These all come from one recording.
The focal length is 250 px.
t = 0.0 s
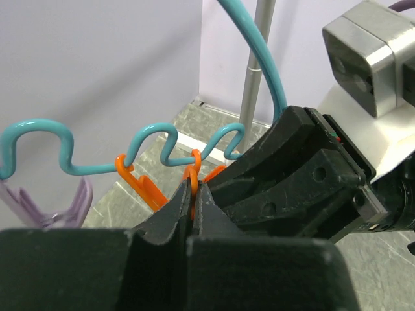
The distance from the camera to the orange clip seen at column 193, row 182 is 137 mm.
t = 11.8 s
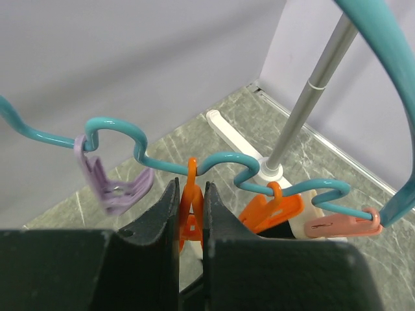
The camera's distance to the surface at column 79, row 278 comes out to 30 mm.
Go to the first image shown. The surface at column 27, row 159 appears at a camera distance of 326 mm.
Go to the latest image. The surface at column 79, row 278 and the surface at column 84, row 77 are 349 mm apart.
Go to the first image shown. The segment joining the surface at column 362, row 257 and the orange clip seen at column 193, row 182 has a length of 450 mm.
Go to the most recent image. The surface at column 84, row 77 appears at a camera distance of 326 mm.
